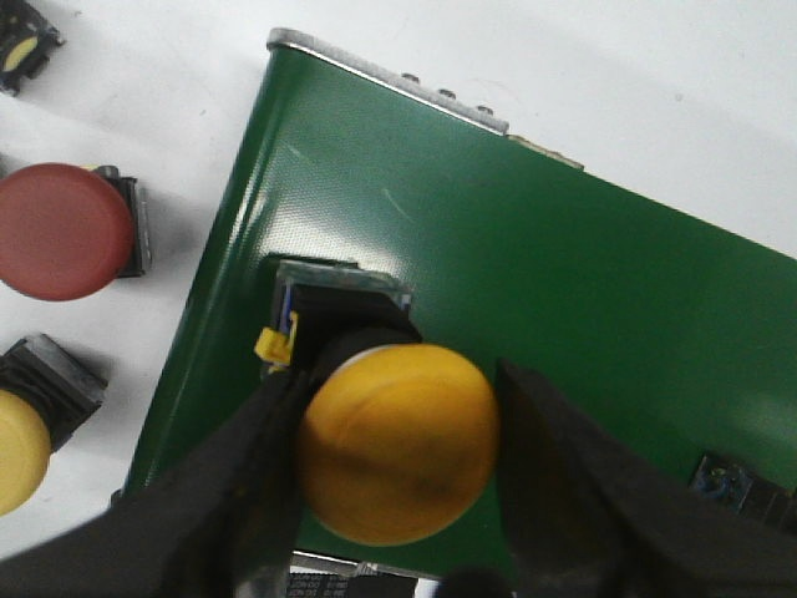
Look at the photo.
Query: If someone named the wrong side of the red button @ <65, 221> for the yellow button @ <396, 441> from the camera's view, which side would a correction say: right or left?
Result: right
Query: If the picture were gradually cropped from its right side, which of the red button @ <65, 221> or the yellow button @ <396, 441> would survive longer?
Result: the red button
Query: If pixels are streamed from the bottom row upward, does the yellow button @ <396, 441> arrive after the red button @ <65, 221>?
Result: no
